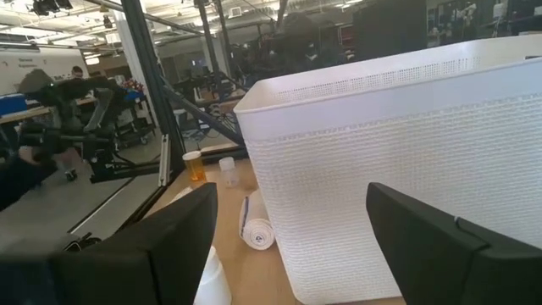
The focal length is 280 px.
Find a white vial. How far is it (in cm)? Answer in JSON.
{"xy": [230, 174], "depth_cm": 61.9}
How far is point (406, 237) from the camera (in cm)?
8.1
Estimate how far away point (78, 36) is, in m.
4.24
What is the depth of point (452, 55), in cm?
38.1
